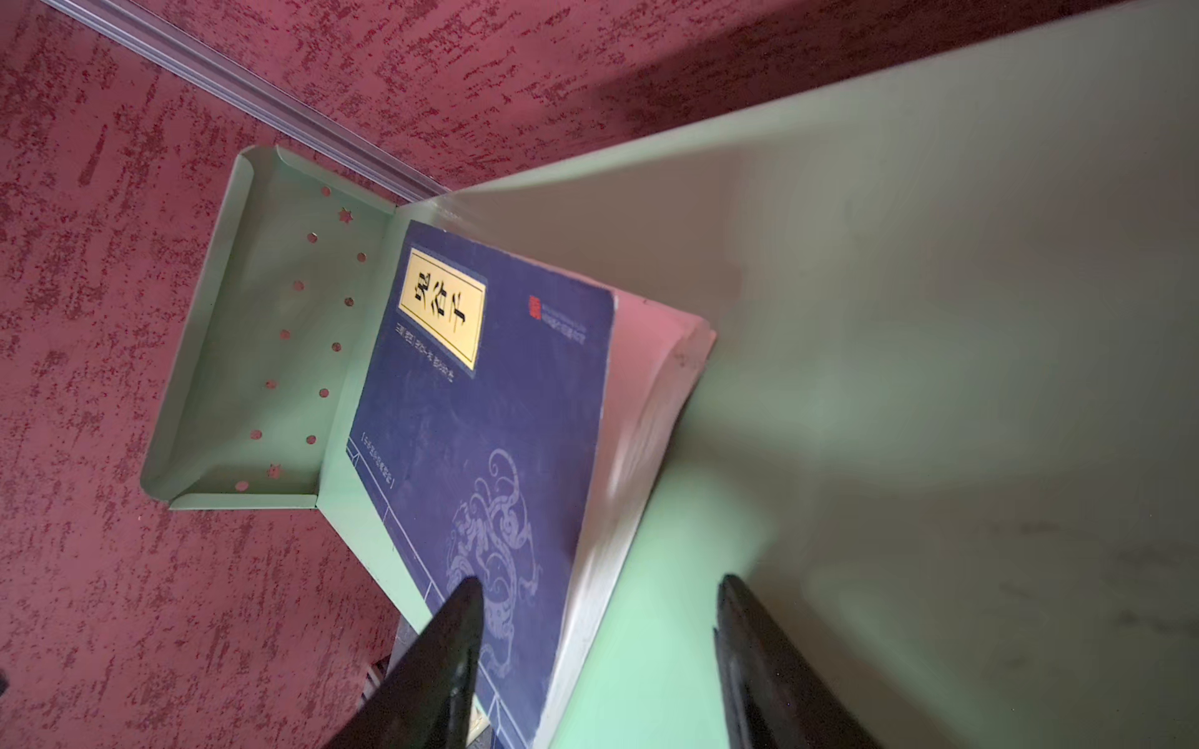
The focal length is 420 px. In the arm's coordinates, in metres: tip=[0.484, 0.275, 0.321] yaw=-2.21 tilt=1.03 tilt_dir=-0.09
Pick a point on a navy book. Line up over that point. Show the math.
Navy book: at (476, 419)
Where the gripper would land: (644, 593)
Gap right in the image ≈ -0.050 m
Gap up in the image ≈ 0.047 m
Image right, in the arm's axes = (cos(yaw), sin(yaw)) = (cos(-2.21), sin(-2.21)) = (-0.597, -0.803)
Image up, in the arm's axes = (-sin(yaw), cos(yaw)) = (0.803, -0.597)
Move = gap right × image right + gap up × image up = -0.050 × (-0.597, -0.803) + 0.047 × (0.803, -0.597) = (0.068, 0.012) m
Target = tip + move = (0.484, 0.275) + (0.068, 0.012) = (0.552, 0.287) m
Length of the move = √(0.068² + 0.012²) = 0.069 m
Lined up to begin with (within 0.02 m)? 0.069 ≥ 0.02, so no
